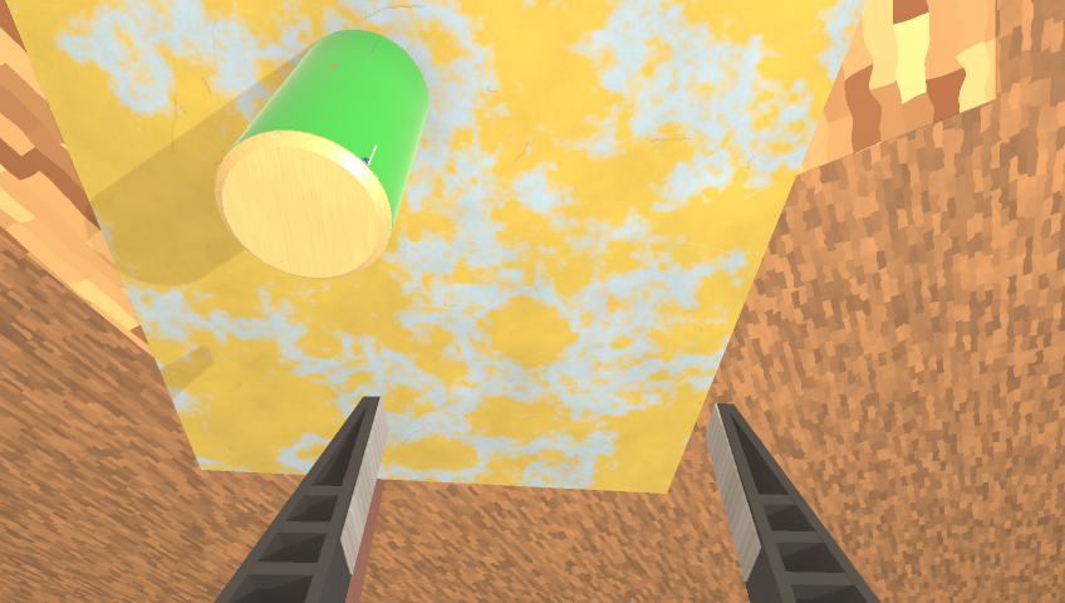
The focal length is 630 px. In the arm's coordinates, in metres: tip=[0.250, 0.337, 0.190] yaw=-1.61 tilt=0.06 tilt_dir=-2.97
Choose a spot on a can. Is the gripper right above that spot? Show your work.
Can: at (327, 158)
Spot straight below the gripper: (538, 84)
Offset right in the picture ≈ -0.077 m
Offset up in the picture ≈ 0.018 m (measured parallel to the ground, though from here the point appears below the landing spot)
Picture right, in the arm's axes = (cos(yaw), sin(yaw)) = (cos(-1.61), sin(-1.61)) = (-0.039, -0.999)
Picture up, in the arm's axes = (-sin(yaw), cos(yaw)) = (0.999, -0.039)
Move = offset right * picture right + offset up * picture up = -0.077 * (-0.039, -0.999) + 0.018 * (0.999, -0.039) = (0.021, 0.076) m
Target = tip + move = (0.250, 0.337) + (0.021, 0.076) = (0.271, 0.413) m
Length of the move = sqrt(0.021^2 + 0.076^2) = 0.079 m
Lined up (within 0.02 m)? 0.079 >= 0.02, so no
